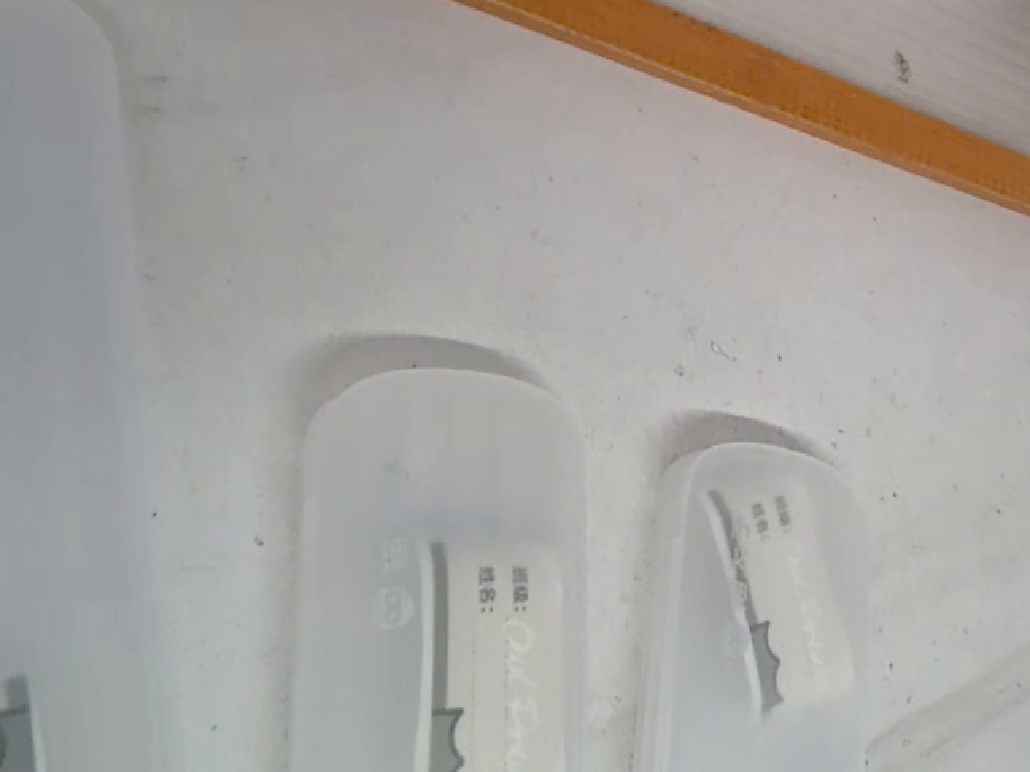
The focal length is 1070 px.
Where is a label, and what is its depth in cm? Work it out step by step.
Location: (496, 698)
Edges: (421, 692), (569, 694)
Apparent size = sqrt((569 - 421)^2 + (694 - 692)^2) = 148 px
Physical size: about 4.0 cm
Distance from the camera = focal length * physical size / apparent size = 1070 * 4.0 / 148 = 28.9 cm
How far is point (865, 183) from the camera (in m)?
0.411
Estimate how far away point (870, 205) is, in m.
0.409
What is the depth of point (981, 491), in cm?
41.1
